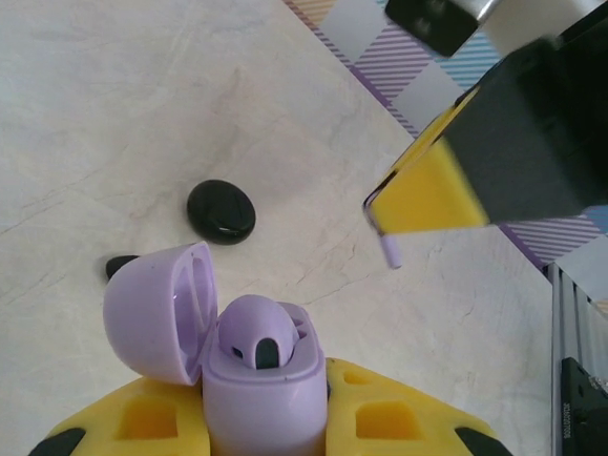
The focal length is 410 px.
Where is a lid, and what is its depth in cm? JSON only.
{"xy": [161, 310], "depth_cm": 5.9}
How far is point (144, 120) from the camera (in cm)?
31.0
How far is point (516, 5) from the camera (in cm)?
17.0
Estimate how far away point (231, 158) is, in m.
0.341
